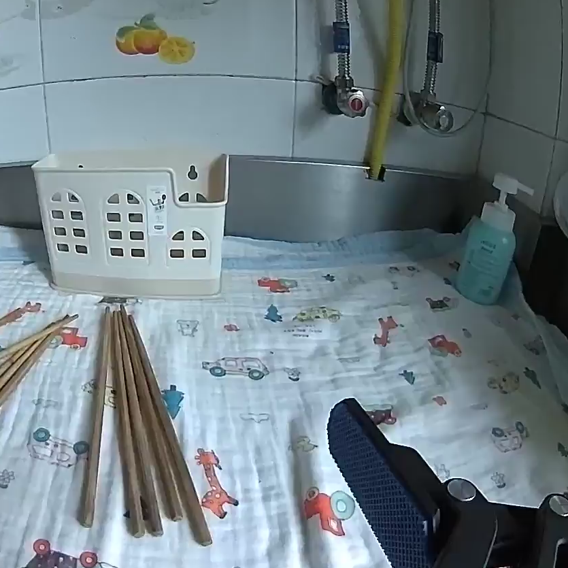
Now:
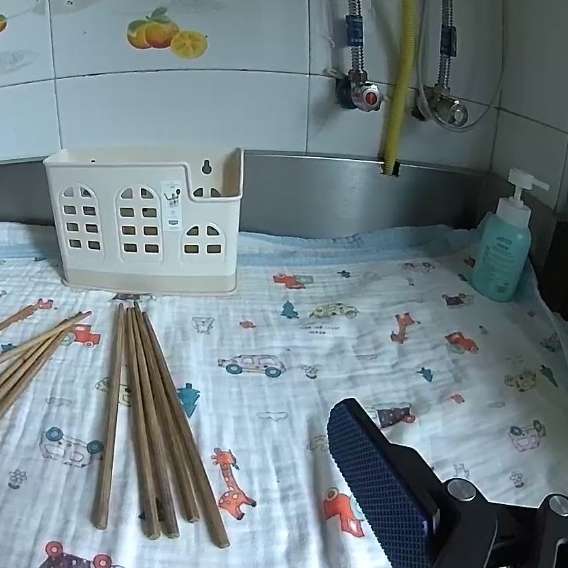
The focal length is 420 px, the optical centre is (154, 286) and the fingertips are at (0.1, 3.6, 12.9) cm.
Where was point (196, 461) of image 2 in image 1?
[180, 461]
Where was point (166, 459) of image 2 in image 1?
[150, 459]
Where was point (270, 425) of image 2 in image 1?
[252, 426]
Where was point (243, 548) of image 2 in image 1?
[226, 546]
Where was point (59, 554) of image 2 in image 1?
[46, 552]
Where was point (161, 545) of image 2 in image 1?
[145, 543]
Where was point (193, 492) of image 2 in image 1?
[177, 492]
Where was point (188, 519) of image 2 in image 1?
[171, 517]
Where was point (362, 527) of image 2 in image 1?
[343, 526]
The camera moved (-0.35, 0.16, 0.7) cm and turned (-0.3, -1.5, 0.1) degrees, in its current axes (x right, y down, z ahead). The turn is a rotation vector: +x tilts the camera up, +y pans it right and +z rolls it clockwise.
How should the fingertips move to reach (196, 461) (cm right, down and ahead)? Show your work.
Same point in image 1: (180, 461)
Lens distortion: too large to triangulate
Estimated depth ≈ 25.5 cm
Right of the camera ≈ 2.8 cm
Down from the camera ≈ 11.4 cm
Offset = (right, down, depth) - fingertips = (2.8, 11.4, 25.5) - (0.1, 3.6, 12.9) = (2.7, 7.8, 12.6) cm
If I closed now, would that point be between the fingertips? no
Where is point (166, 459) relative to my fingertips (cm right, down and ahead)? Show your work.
Same point in image 1: (150, 459)
Lens distortion: small
Corrected for the turn = (150, 459) rotated by (0.3, 1.5, -0.1) degrees = (161, 456)
Parallax in x = 161 - 166 = -5 px, too small to triangulate
Estimated depth ≈ 26.3 cm
Right of the camera ≈ 0.8 cm
Down from the camera ≈ 11.6 cm
Offset = (right, down, depth) - fingertips = (0.8, 11.6, 26.3) - (0.1, 3.6, 12.9) = (0.7, 8.0, 13.4) cm
If I closed now, would that point be between the fingertips? no
